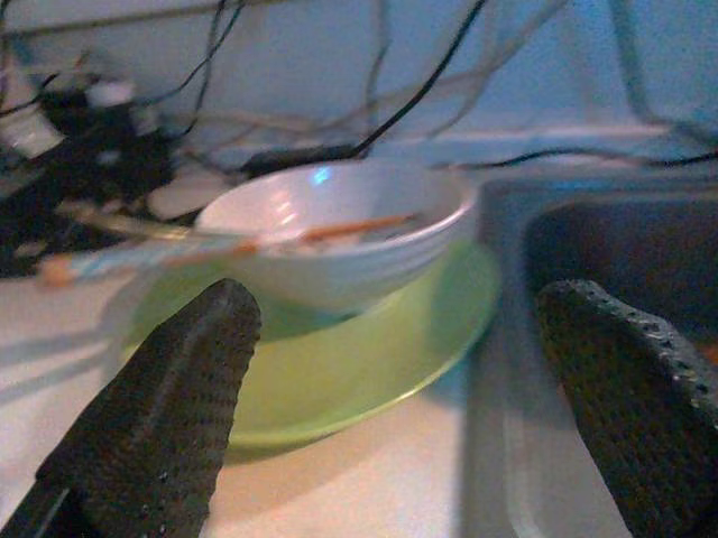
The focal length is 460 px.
Quick one: the green plate at 370,359 nearer the lens than pixel 553,20?
a. Yes b. No
a.
Quick one: pixel 29,212 nearer the lens than pixel 351,218?
a. Yes b. No
b.
Quick one: pixel 199,105 nearer the lens than pixel 534,365?
a. No b. Yes
a.
Quick one: pixel 427,136 nearer the lens than pixel 384,390?
a. No b. Yes
a.
